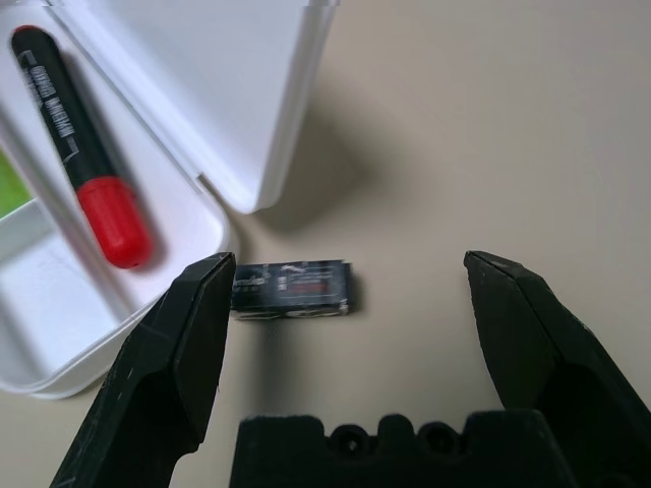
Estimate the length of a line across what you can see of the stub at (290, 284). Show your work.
Real size ~ 1.8 cm
Edge pixels: (289, 263), (292, 317)
Apparent size = sqrt((292 - 289)**2 + (317 - 263)**2) = 54 px
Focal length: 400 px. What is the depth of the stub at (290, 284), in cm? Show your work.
Depth = focal length * real size / apparent size = 400 * 1.8 / 54 = 13.3 cm
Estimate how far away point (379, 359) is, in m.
0.132
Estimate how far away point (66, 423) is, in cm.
12.6
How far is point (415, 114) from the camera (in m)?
0.171
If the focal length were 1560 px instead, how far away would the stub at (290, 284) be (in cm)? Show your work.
Depth = focal length * real size / apparent size = 1560 * 1.8 / 54 = 52.0 cm
